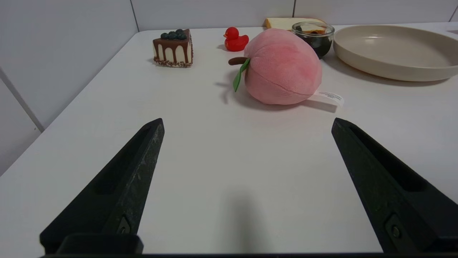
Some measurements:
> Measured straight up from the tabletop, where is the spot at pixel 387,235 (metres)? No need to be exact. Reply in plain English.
The spot at pixel 387,235 is 0.11 metres above the tabletop.
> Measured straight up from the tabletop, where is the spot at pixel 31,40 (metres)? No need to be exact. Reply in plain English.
Relative to the tabletop, the height of the spot at pixel 31,40 is 0.10 metres.
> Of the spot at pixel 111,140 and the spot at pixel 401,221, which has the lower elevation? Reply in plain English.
Of the spot at pixel 111,140 and the spot at pixel 401,221, the spot at pixel 111,140 is lower.
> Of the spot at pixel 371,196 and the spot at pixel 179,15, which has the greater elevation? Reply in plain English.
Of the spot at pixel 371,196 and the spot at pixel 179,15, the spot at pixel 371,196 is higher.
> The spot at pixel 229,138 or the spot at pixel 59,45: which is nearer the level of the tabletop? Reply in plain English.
Of the spot at pixel 229,138 and the spot at pixel 59,45, the spot at pixel 229,138 is lower.
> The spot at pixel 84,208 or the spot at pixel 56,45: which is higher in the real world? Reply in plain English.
The one that's higher is the spot at pixel 84,208.
